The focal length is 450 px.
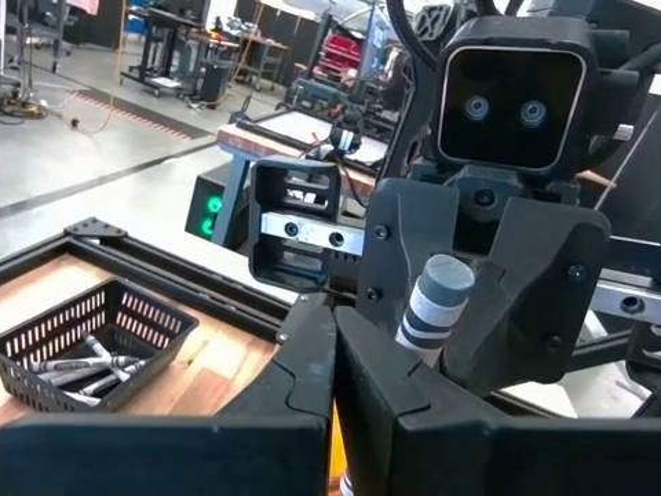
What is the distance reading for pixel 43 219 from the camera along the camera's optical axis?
2299mm

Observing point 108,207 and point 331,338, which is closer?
point 331,338

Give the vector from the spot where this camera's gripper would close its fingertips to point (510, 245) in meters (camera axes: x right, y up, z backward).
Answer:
(0.055, 0.021, -0.035)

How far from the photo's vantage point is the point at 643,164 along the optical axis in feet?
9.947

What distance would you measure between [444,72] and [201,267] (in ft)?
1.693

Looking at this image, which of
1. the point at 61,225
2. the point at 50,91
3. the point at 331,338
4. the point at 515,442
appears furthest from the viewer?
the point at 50,91

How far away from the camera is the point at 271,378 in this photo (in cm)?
6.7

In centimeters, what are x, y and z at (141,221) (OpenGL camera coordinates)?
(-115.8, 16.4, -264.0)

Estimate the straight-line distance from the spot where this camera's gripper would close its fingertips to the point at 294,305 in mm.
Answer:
490

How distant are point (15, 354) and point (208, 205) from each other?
5.738 feet

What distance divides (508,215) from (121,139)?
13.985 ft

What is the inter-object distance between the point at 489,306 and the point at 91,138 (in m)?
4.173

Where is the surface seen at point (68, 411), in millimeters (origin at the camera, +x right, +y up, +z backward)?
(-209, -130, -336)

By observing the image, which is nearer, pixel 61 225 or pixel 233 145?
pixel 233 145

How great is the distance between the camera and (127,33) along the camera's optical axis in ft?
18.030

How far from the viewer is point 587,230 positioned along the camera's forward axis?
0.465ft

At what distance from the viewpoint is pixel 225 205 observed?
1683 mm

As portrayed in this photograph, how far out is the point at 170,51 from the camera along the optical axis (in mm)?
5305

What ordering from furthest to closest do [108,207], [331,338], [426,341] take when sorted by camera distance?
[108,207] → [426,341] → [331,338]

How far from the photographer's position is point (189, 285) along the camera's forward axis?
1.890 ft

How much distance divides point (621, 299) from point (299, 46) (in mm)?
5461

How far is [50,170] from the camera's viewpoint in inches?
112.47

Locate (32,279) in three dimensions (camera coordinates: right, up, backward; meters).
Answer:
(-0.351, -0.036, -0.495)

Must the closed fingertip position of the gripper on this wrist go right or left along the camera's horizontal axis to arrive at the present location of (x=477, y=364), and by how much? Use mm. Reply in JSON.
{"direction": "right", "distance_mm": 42}

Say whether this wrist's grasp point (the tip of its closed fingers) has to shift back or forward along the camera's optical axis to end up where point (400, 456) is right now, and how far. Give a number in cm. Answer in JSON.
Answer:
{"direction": "back", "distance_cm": 4.9}

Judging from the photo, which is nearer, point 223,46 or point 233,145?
point 233,145

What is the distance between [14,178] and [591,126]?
10.500 feet
